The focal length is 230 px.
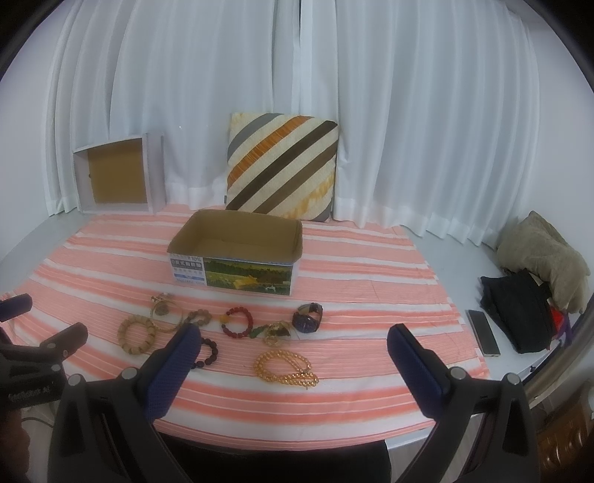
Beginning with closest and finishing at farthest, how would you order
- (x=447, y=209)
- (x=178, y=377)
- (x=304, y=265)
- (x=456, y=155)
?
(x=178, y=377)
(x=304, y=265)
(x=456, y=155)
(x=447, y=209)

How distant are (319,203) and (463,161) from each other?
0.644 meters

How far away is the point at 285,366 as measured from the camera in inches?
13.35

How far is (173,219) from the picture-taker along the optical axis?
2.333 ft

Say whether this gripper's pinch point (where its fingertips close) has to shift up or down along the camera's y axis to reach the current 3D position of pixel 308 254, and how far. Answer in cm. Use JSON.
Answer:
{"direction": "up", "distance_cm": 3.9}

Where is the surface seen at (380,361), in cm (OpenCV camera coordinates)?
(15.6, 18.9, 35.7)

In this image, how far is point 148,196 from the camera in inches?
27.09

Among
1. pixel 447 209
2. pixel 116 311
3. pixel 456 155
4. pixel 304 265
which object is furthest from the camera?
pixel 447 209

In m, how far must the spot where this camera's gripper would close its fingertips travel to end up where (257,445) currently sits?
0.239

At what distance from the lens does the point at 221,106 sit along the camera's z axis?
0.649 meters

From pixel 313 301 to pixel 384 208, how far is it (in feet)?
1.721

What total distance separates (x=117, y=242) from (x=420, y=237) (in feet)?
3.597

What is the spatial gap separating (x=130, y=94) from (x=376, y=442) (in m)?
1.244

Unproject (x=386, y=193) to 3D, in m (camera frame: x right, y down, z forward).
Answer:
(0.345, -0.232, 0.777)

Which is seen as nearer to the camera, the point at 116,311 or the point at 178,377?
the point at 178,377

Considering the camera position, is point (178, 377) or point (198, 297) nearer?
point (178, 377)

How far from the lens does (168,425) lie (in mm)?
218

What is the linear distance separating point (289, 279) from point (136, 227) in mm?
575

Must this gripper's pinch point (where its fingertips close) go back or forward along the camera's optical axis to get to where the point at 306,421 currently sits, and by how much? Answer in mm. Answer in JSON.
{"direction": "forward", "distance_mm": 131}

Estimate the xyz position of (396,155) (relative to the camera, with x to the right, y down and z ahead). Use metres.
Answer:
(0.369, -0.358, 0.702)

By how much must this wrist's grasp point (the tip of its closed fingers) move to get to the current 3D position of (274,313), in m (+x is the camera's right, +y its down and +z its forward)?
(-0.038, 0.076, 0.304)

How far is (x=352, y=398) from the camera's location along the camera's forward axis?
0.967ft

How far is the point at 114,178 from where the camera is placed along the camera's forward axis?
72.5 centimetres

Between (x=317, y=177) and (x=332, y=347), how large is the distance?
1.837ft

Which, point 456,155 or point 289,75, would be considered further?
point 456,155

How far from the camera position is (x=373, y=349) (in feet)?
1.245

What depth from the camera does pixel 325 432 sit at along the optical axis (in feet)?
0.811
